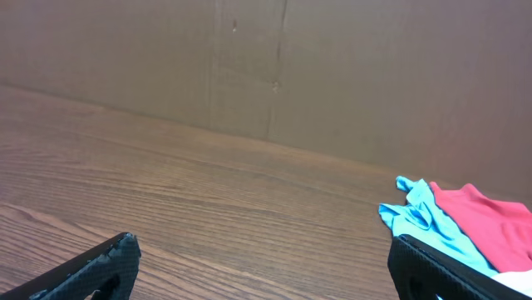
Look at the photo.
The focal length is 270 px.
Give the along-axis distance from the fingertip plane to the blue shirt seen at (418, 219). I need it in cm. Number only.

26.9

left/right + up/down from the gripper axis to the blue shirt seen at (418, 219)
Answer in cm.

right: 24.3, then down: 20.6

